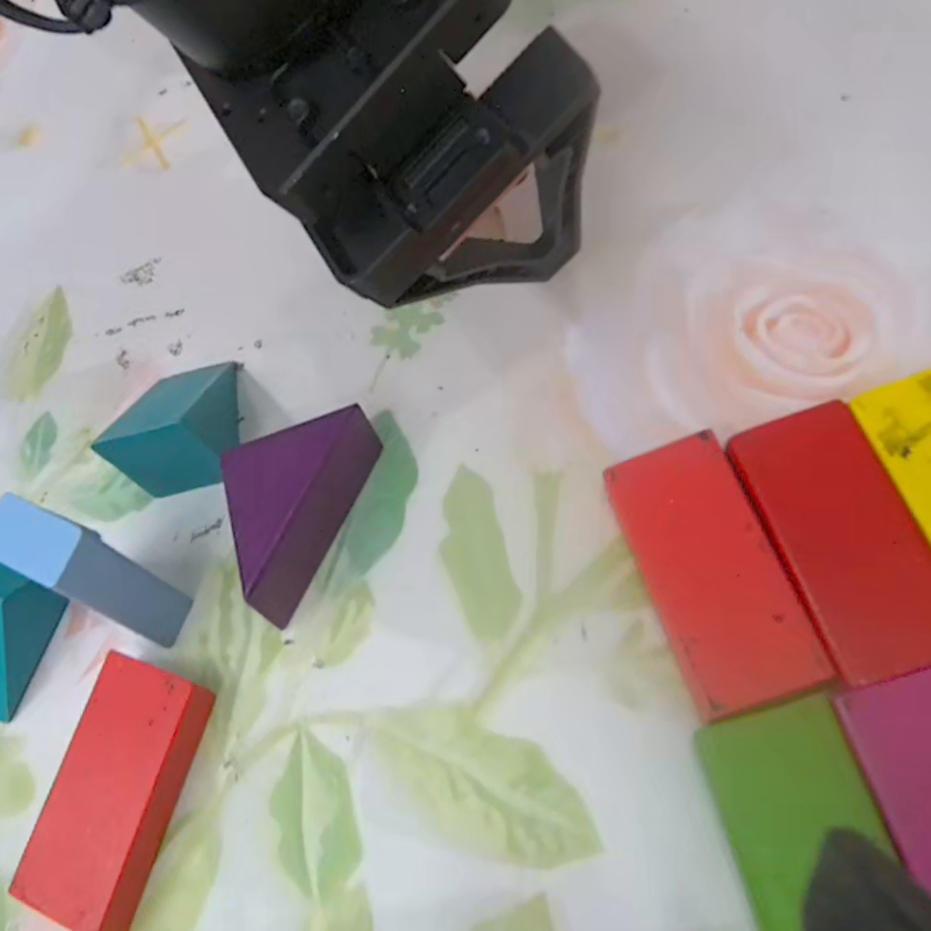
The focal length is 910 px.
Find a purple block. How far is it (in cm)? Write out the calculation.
Pixel: (288, 475)
Opposite edges: (221, 465), (340, 528)
Apparent size = √((340 - 221)² + (528 - 465)²) = 135 px
Real size ≈ 3.7 cm
Depth = focal length · real size / apparent size = 910 · 3.7 / 135 = 24.9 cm
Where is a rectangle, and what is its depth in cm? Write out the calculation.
Pixel: (895, 623)
Opposite edges: (792, 576), (911, 516)
Apparent size = √((911 - 792)² + (576 - 516)²) = 133 px
Real size ≈ 3.0 cm
Depth = focal length · real size / apparent size = 910 · 3.0 / 133 = 20.5 cm
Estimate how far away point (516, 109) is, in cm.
19.9
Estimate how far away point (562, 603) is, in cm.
23.9
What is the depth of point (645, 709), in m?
0.222
